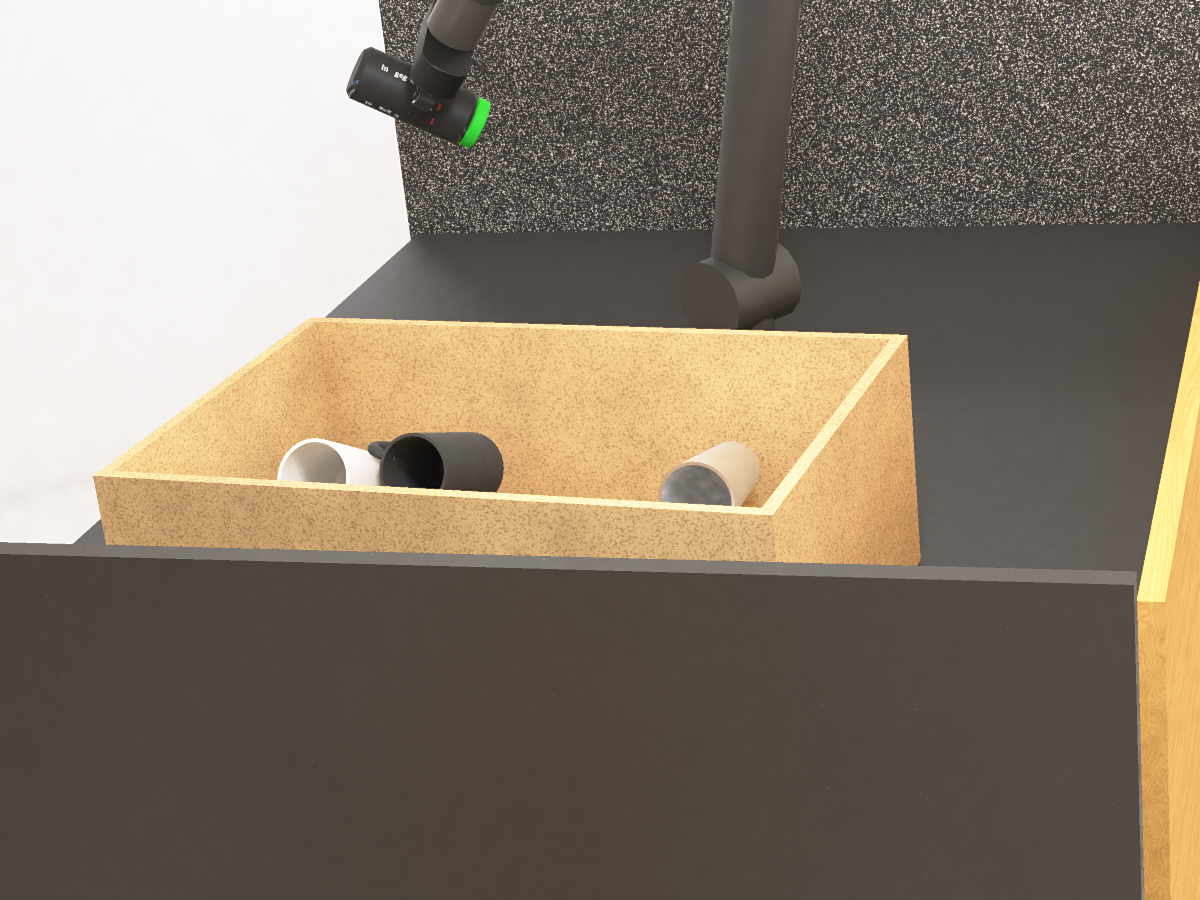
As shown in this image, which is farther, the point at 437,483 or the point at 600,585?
the point at 437,483

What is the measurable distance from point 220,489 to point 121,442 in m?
2.77

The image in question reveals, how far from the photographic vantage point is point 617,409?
7.699 feet

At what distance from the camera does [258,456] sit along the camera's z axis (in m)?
2.34

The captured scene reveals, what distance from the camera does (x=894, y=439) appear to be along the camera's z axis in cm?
220.0

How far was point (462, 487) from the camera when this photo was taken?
88.27 inches

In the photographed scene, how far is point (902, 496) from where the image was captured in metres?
2.23

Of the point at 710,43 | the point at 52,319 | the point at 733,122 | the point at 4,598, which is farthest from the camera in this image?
the point at 52,319

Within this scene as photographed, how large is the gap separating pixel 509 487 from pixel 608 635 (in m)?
0.76

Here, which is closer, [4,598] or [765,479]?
[4,598]

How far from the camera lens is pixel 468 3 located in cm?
267.3

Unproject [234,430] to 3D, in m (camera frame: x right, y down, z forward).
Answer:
(-0.336, -0.018, 2.296)

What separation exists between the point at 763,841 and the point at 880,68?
5.525 feet

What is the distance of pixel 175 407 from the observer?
479.1 centimetres

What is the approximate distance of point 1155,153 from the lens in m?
3.14

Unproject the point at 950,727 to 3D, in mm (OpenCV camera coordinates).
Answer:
(229, 181, 1632)

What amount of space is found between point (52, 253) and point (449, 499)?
9.138 ft
